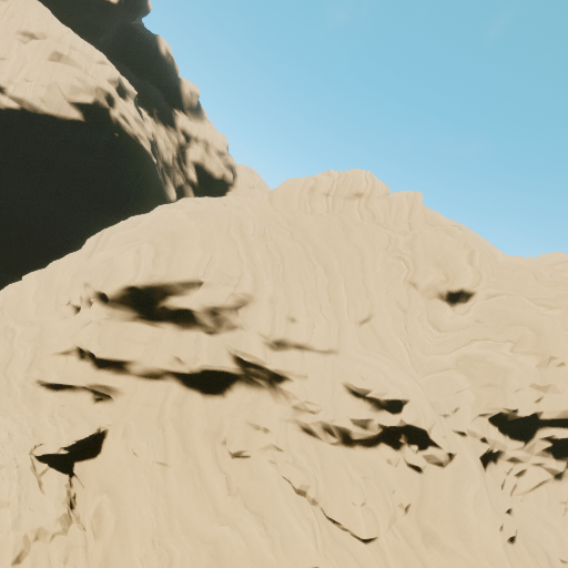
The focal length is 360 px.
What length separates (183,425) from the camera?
2073cm

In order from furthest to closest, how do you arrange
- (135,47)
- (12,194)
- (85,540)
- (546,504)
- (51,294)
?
(135,47) > (12,194) > (51,294) > (546,504) > (85,540)

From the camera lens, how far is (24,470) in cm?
1693

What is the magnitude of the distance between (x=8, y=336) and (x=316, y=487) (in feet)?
78.4

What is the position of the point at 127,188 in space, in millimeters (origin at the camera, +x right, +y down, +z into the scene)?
(-27068, -16420, 61502)

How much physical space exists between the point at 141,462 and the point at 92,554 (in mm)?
4278

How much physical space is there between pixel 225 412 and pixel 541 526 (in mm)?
18498

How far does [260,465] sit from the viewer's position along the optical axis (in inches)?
772

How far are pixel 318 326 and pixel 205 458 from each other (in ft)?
33.5

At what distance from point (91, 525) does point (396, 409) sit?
16869 millimetres

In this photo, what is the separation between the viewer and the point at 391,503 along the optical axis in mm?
18631

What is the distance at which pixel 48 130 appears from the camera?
4890cm

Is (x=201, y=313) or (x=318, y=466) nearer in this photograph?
(x=318, y=466)

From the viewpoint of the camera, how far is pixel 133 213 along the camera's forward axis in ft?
208

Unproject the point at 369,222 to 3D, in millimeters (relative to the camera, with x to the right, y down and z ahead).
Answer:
(7887, -5625, 33115)

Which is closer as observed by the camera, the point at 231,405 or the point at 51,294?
the point at 231,405

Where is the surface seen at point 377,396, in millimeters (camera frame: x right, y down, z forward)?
(5340, 6459, 20101)

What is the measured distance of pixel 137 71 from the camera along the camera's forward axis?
79487mm

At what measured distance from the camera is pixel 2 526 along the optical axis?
1427 centimetres

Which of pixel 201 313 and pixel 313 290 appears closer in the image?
pixel 201 313

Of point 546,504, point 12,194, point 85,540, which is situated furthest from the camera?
point 12,194

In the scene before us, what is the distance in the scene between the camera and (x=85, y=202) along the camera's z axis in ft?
185

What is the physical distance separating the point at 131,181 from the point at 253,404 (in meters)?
53.4
